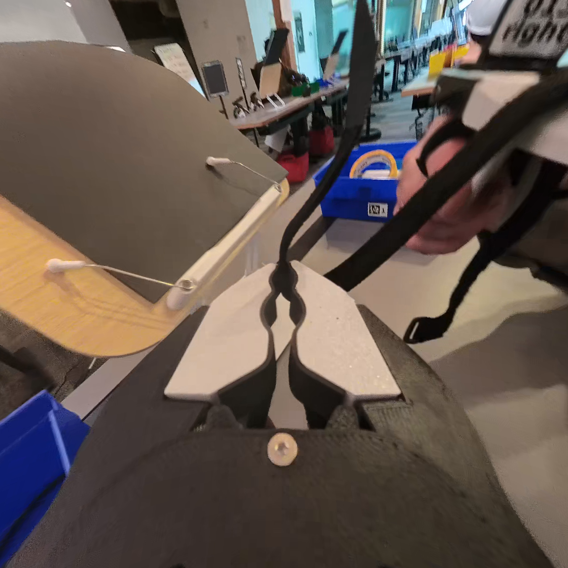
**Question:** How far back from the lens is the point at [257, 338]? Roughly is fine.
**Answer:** about 8 centimeters

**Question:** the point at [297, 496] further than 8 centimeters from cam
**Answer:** no

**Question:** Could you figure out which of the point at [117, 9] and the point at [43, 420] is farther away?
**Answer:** the point at [117, 9]

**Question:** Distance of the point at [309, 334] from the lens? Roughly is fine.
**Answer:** about 8 centimeters

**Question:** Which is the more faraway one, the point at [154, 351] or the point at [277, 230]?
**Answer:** the point at [277, 230]

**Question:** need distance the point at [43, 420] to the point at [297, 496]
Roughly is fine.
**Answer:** about 35 centimeters

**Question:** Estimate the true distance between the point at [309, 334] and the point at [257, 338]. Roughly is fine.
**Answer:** about 2 centimeters

